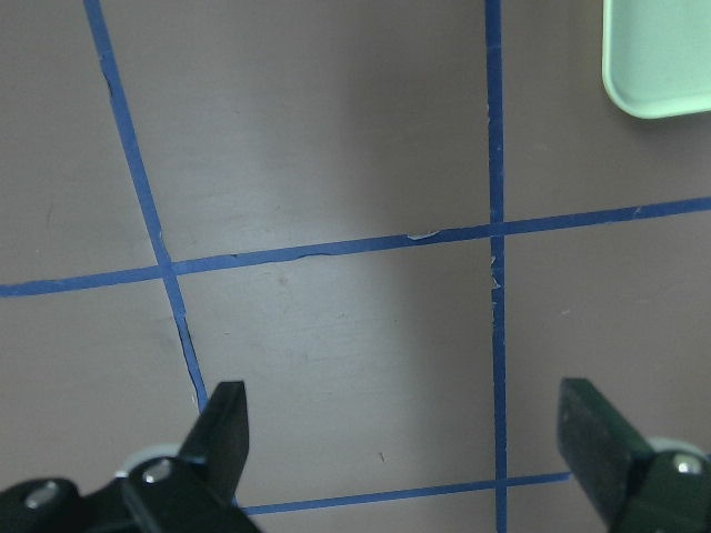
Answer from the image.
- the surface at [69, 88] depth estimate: 0.328 m
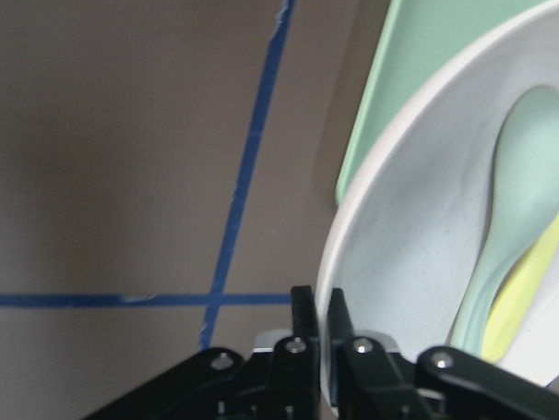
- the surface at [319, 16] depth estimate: 0.258 m
